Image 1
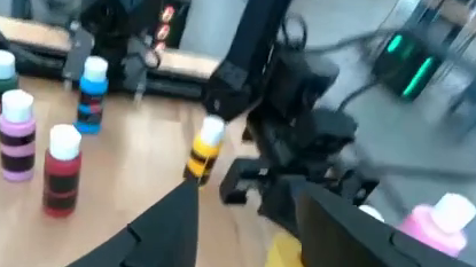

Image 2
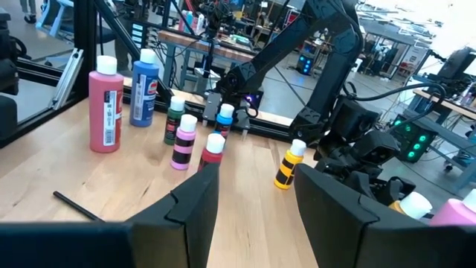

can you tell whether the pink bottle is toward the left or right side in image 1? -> right
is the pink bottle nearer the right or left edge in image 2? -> left
